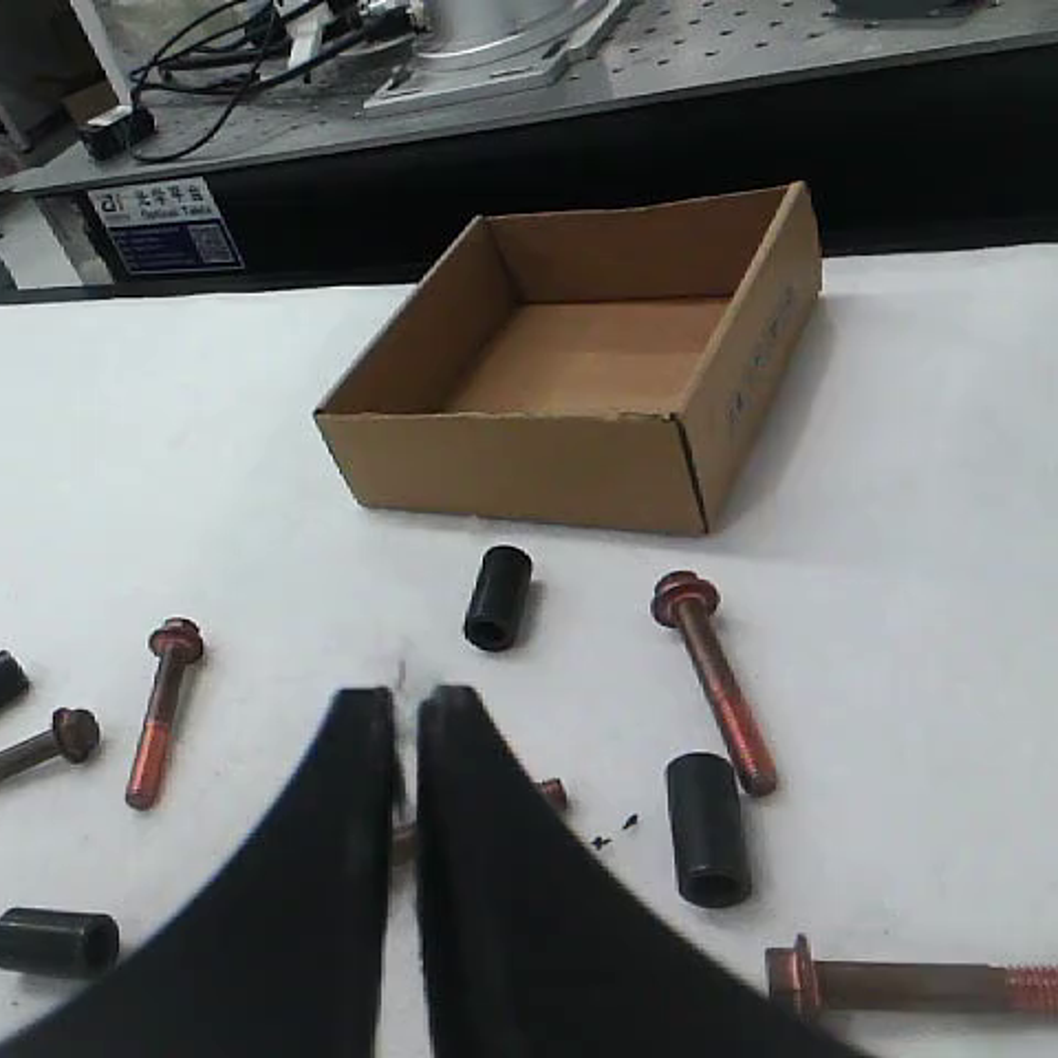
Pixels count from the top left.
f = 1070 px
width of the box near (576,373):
182 mm.
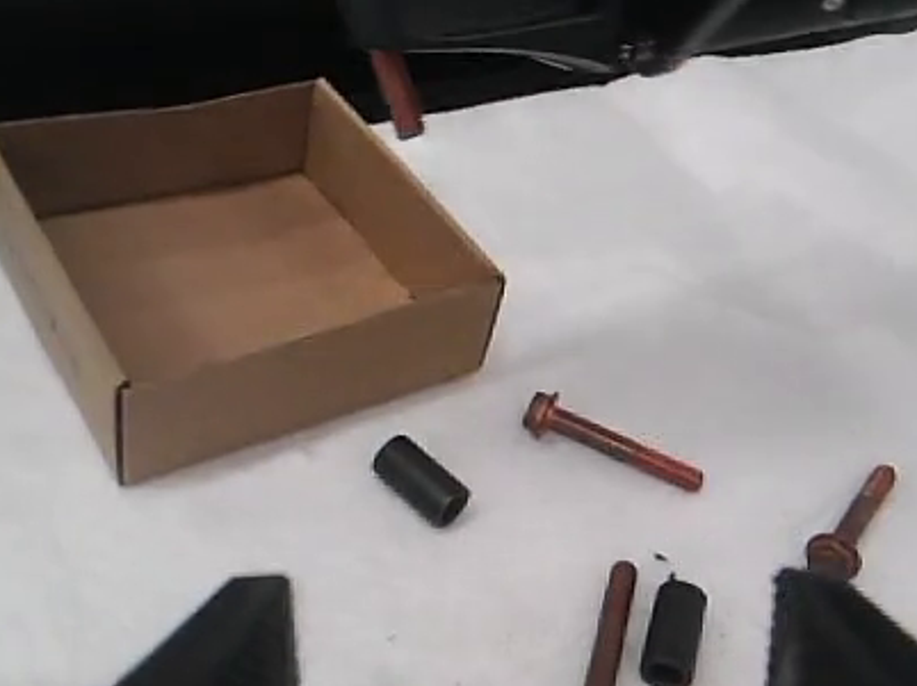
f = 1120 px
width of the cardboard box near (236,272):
156 mm.
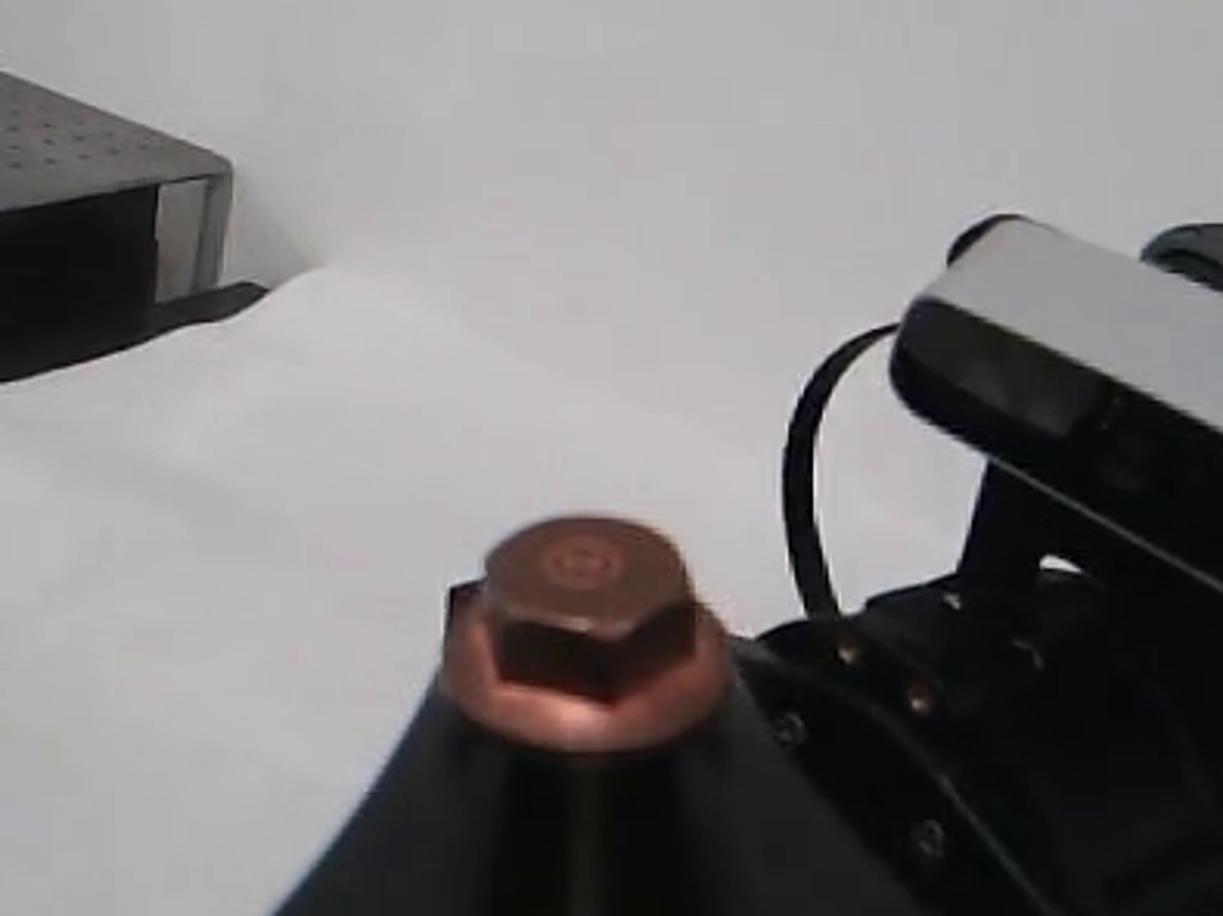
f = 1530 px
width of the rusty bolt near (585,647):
19 mm.
